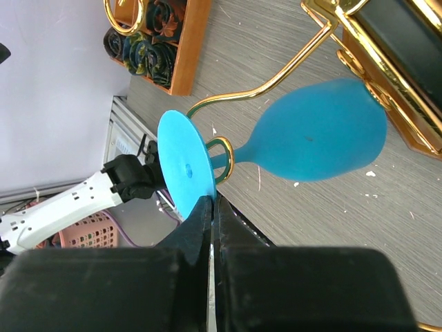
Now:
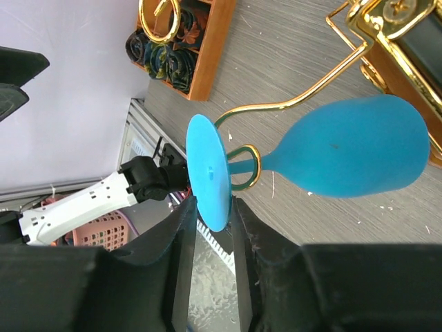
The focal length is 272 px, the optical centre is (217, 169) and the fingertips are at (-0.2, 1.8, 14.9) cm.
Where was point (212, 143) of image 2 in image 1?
[188, 138]
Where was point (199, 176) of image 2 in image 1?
[175, 173]
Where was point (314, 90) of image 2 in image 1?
[283, 74]
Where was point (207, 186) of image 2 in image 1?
[185, 183]
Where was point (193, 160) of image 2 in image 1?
[167, 157]
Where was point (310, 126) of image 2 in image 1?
[281, 114]
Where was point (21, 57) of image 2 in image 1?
out of view
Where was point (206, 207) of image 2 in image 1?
[185, 204]
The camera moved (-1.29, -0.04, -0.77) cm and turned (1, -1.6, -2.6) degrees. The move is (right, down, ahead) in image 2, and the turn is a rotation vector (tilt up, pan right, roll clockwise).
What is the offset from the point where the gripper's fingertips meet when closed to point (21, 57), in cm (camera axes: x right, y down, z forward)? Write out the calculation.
Same point in image 1: out of view, so can't triangulate
Depth ≈ 26.2 cm
Right of the camera ≈ -19.1 cm
Down from the camera ≈ -10.9 cm
Offset = (right, down, depth) − fingertips = (-19.1, -10.9, 26.2) − (-0.2, 1.8, 14.9) = (-18.9, -12.7, 11.3) cm
Would the fingertips close on that exact spot? no
